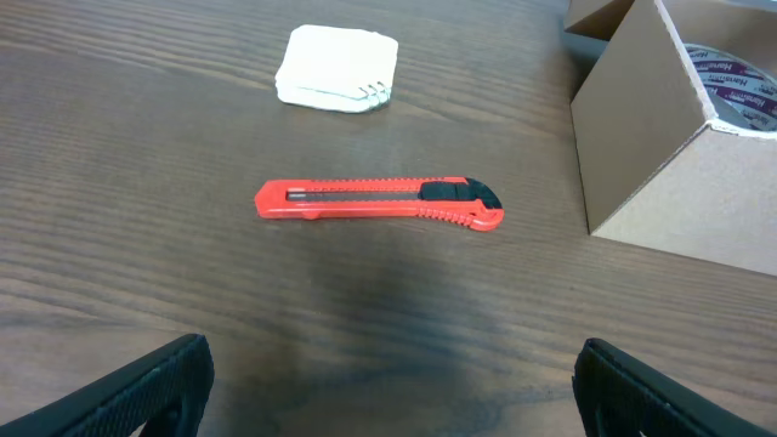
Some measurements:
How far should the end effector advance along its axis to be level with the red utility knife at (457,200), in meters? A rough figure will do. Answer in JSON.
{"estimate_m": 0.15}

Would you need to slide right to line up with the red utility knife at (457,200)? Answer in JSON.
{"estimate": true}

